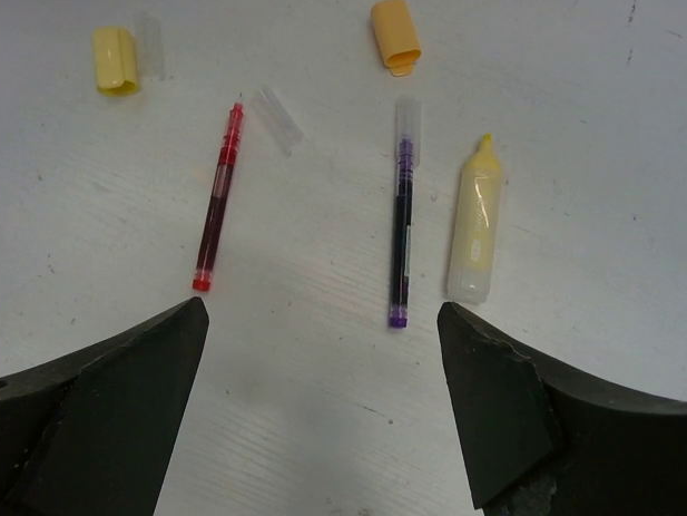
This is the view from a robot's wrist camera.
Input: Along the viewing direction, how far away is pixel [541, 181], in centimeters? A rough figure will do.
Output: About 27 cm.
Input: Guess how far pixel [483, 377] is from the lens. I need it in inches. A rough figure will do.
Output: About 4 in.
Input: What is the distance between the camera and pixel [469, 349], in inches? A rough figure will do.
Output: About 5 in.
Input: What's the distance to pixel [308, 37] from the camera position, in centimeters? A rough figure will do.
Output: About 28 cm.
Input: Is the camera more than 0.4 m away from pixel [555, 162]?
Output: No.
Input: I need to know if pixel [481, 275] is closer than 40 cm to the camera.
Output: Yes.
